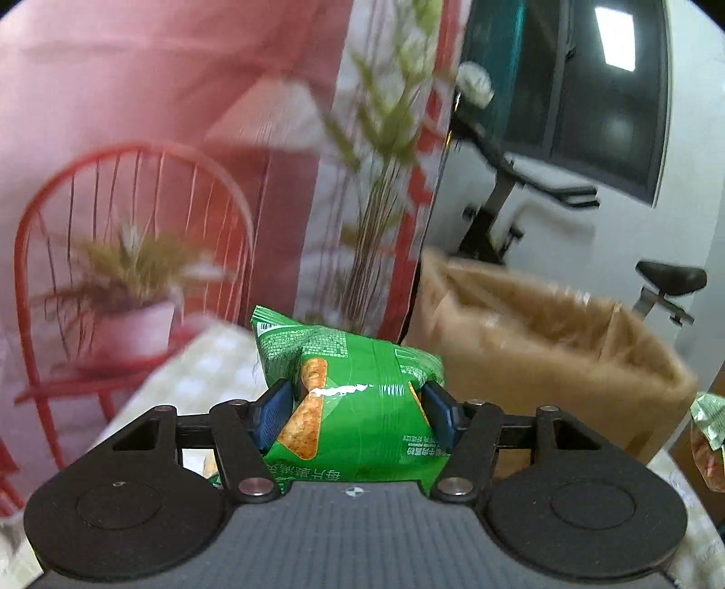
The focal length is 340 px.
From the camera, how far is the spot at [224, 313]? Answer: 58.4 centimetres
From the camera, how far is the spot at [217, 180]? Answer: 46.2 centimetres
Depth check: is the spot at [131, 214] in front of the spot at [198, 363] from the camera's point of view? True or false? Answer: true
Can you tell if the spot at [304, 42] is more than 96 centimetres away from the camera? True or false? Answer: false
